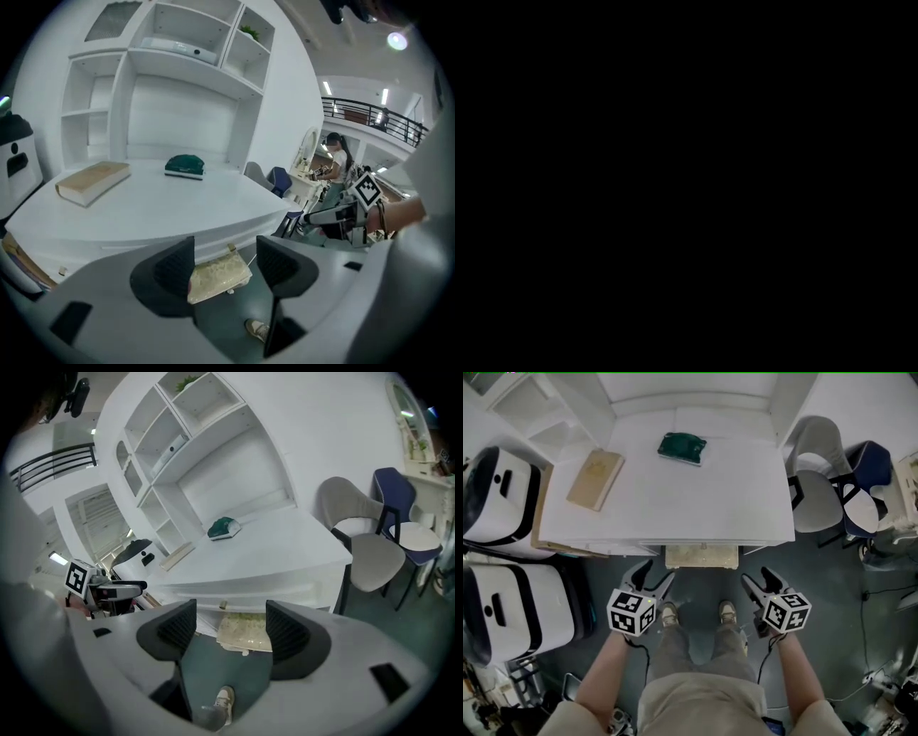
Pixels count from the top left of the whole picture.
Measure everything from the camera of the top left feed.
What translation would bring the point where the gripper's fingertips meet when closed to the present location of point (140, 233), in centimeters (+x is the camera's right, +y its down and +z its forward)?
(-17.3, 4.6, 5.0)

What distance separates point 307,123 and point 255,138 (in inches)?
44.07

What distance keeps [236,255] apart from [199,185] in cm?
40.8

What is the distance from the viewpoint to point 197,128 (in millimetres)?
674

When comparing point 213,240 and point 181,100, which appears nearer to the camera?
point 213,240

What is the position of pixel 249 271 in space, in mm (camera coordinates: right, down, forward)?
(113, 447, 438)

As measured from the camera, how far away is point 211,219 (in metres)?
0.25

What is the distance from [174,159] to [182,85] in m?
0.51

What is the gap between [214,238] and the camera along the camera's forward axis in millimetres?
247

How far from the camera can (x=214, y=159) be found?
829mm

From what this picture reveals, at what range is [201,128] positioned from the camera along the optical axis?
683 millimetres

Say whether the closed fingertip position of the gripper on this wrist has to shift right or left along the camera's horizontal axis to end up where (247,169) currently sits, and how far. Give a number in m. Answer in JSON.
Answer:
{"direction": "right", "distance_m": 0.177}

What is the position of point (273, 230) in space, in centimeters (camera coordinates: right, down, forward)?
(21.5, 22.9, 45.3)

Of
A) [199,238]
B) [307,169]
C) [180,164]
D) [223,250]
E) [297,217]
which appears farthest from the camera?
[307,169]

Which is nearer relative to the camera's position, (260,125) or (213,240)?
(213,240)

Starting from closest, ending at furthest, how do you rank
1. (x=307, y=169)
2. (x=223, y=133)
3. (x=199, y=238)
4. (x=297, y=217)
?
(x=199, y=238)
(x=223, y=133)
(x=297, y=217)
(x=307, y=169)

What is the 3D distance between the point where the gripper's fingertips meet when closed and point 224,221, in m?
0.15

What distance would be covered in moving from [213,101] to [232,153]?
1.304 feet

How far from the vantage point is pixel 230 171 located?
0.69 meters

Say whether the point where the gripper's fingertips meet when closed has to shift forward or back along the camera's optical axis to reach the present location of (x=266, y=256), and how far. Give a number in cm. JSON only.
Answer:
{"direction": "back", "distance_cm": 2.3}

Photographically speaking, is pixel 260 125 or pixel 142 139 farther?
pixel 260 125

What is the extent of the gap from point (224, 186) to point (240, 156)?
35.1cm

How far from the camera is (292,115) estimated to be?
3.484 feet

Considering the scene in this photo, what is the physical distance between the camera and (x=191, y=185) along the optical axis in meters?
0.39

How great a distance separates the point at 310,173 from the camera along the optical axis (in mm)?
1300

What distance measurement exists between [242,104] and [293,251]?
0.85 m

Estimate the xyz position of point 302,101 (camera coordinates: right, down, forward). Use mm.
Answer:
(992, -1061, 1048)
